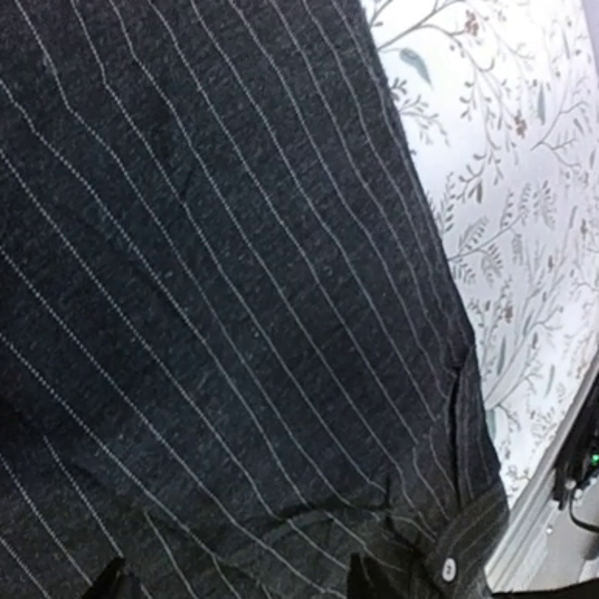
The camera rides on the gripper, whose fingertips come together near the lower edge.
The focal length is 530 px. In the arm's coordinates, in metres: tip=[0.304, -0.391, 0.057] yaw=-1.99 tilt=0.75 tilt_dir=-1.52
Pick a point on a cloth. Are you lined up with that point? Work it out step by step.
Cloth: at (103, 292)
Spot straight below the gripper: (121, 490)
Offset right in the picture: about -0.003 m
Offset up in the picture: about 0.052 m
Picture right, in the arm's axes = (cos(yaw), sin(yaw)) = (cos(-1.99), sin(-1.99)) = (-0.407, -0.913)
Picture up, in the arm's axes = (-sin(yaw), cos(yaw)) = (0.913, -0.407)
Move = offset right * picture right + offset up * picture up = -0.003 * (-0.407, -0.913) + 0.052 * (0.913, -0.407) = (0.049, -0.018) m
Goal = tip + move = (0.304, -0.391) + (0.049, -0.018) = (0.353, -0.409) m
Length of the move = sqrt(0.049^2 + (-0.018)^2) = 0.052 m
Lined up (within 0.02 m)? 0.052 >= 0.02, so no
